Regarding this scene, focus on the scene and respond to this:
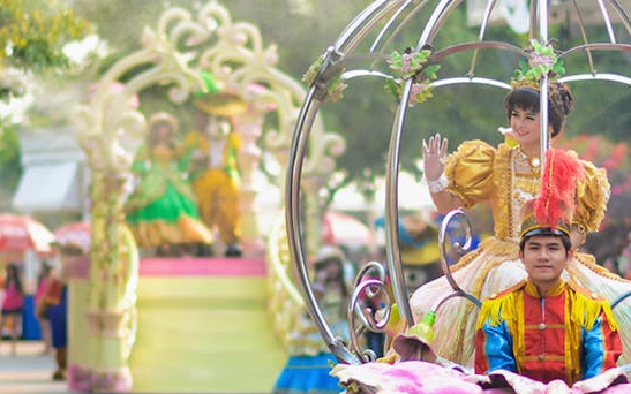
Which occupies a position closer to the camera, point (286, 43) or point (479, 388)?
point (479, 388)

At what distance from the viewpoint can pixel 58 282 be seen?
99.4ft

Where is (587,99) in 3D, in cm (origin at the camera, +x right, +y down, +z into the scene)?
(401, -144, 3016)

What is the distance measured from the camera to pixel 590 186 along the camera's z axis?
7.88m

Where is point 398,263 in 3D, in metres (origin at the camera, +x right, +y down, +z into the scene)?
(0.30, 0.24, 7.53)

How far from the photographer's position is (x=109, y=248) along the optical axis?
2220cm

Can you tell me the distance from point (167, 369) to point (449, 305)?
48.8 feet

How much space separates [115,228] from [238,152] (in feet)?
6.83

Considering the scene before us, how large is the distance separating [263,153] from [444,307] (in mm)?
18460

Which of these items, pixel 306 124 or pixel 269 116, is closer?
pixel 306 124

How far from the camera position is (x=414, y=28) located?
29.1m

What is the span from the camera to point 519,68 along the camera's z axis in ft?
25.4

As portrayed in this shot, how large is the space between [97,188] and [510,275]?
1449 centimetres

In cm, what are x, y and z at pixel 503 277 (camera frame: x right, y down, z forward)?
(74, 31, 804)

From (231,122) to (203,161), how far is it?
0.55 metres

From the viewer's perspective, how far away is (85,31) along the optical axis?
24607 millimetres

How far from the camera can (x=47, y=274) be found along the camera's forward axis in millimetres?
35218

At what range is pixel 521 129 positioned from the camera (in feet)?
26.7

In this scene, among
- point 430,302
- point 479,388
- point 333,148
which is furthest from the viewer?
point 333,148

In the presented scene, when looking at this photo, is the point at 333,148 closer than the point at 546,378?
No

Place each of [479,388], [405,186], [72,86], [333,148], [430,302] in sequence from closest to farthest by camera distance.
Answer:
[479,388]
[430,302]
[333,148]
[72,86]
[405,186]

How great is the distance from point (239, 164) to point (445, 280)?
15964mm

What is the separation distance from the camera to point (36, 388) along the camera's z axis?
27365 mm
